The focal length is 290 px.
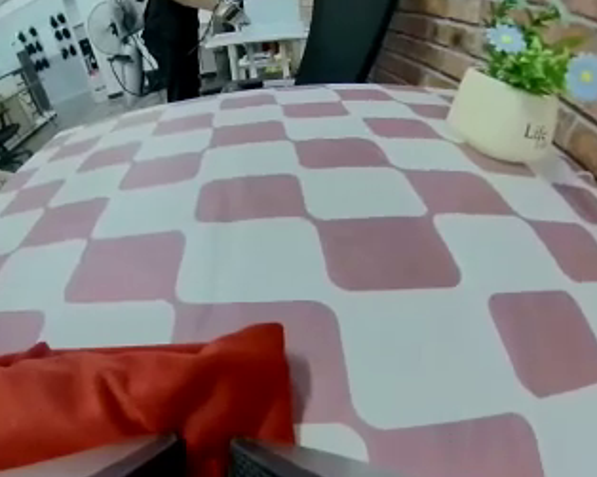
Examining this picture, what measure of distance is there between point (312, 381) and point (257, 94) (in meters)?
0.46

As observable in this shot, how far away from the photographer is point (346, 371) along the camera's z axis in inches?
5.05

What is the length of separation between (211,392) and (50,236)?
218mm

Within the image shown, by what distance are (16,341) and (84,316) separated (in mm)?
55

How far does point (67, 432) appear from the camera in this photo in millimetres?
76

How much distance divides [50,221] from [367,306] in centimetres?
28.5

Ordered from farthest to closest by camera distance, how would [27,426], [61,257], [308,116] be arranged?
[308,116] > [61,257] > [27,426]

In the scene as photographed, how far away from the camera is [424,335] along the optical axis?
14.5 centimetres

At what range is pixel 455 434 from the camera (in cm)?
10.8

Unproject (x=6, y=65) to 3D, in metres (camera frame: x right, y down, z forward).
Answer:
(-3.951, -2.929, 2.664)

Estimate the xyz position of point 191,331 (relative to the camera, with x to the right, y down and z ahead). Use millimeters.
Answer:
(-55, 48, 137)

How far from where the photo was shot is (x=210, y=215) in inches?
8.41

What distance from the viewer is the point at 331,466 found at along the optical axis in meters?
0.07

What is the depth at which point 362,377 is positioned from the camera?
0.415 ft

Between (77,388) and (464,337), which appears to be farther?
(464,337)

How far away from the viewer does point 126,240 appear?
0.19 metres

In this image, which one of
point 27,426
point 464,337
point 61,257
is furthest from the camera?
point 61,257

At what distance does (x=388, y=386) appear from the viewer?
0.406ft

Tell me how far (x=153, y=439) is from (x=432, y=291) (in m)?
0.16

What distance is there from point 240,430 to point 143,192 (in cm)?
22.4

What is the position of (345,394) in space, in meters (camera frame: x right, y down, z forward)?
(0.024, 0.068, 0.120)

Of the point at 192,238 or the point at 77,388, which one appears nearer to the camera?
the point at 77,388

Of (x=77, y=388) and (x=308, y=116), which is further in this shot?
(x=308, y=116)
